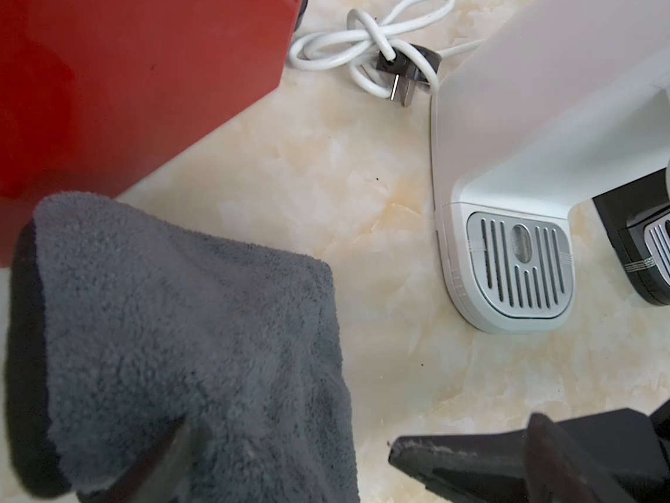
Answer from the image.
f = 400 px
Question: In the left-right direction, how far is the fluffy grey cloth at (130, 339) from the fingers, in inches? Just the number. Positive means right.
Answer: -2.4

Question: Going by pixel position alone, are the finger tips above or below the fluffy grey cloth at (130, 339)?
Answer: below

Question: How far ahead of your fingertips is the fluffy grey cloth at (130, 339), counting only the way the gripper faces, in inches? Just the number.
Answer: 0.6

